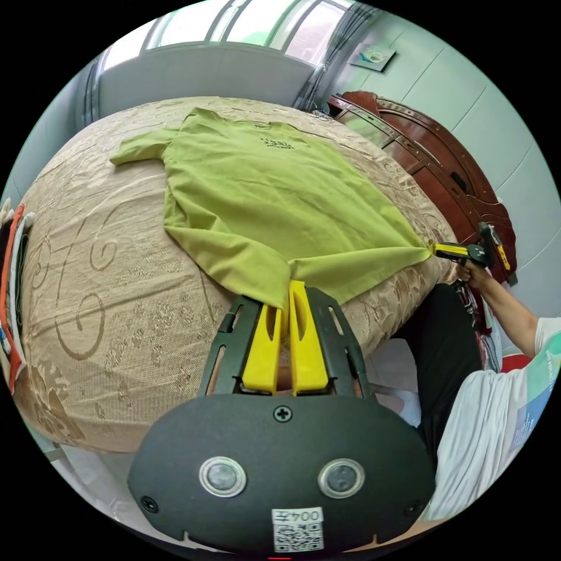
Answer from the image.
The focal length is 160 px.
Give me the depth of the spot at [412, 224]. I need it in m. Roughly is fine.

0.69

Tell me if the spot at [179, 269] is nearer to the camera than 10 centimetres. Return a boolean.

false

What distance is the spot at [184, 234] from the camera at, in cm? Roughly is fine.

22

